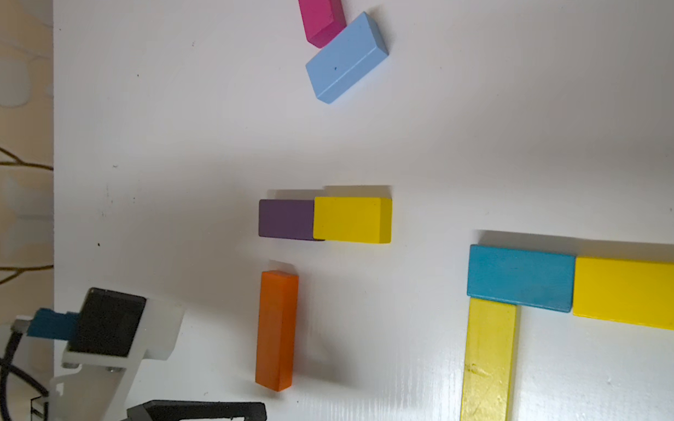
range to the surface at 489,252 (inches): 7.9
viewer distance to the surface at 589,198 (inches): 7.1
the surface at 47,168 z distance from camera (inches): 26.2
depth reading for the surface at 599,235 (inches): 6.9
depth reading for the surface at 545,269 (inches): 7.1
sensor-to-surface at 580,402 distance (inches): 6.8
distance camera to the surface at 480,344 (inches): 7.9
